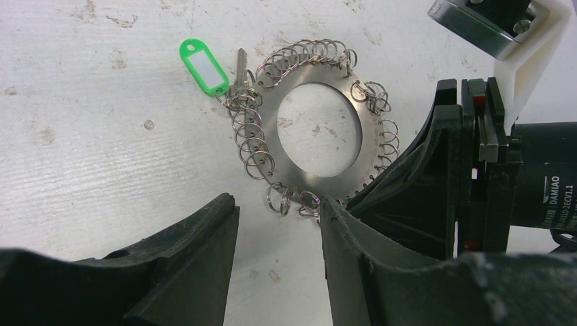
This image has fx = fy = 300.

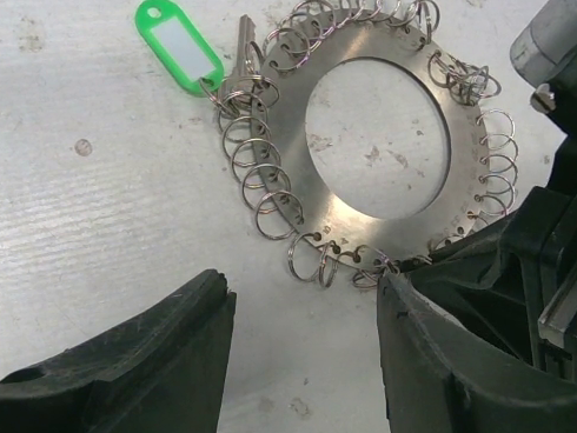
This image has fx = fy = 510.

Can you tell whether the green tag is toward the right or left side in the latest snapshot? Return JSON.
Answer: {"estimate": "left"}
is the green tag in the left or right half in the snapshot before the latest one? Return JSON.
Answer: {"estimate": "left"}
